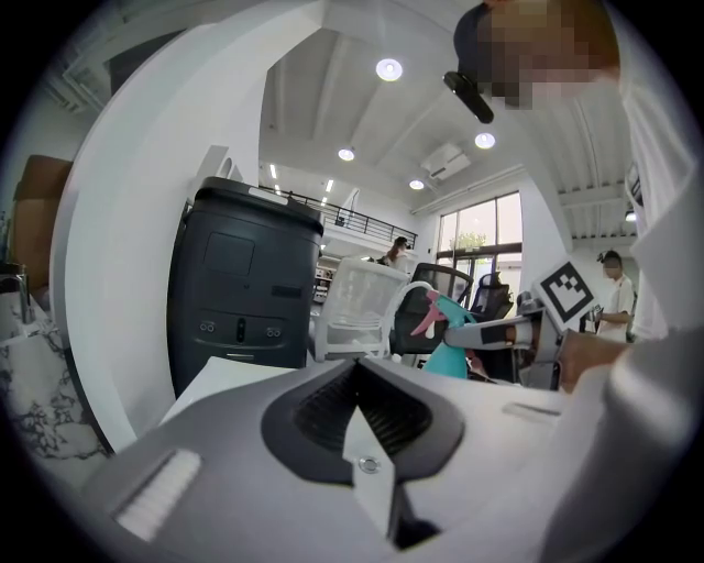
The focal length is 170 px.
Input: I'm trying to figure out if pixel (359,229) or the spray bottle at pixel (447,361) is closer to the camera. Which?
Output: spray bottle at pixel (447,361)
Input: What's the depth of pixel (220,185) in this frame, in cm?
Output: 37.8
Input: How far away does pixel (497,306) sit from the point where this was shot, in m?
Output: 1.244
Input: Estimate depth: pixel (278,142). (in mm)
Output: 4347
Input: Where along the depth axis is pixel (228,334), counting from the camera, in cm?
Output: 46.6
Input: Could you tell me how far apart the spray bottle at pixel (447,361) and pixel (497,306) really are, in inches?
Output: 63.1
